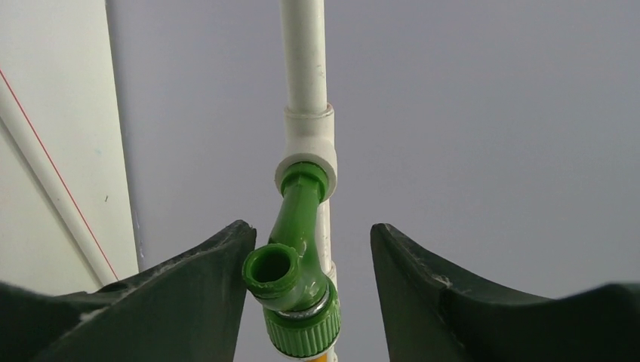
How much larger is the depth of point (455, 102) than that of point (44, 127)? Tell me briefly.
Estimated 17.4 centimeters.
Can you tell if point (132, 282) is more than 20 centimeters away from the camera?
no
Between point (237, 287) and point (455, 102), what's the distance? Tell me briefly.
Around 62.1 centimeters.
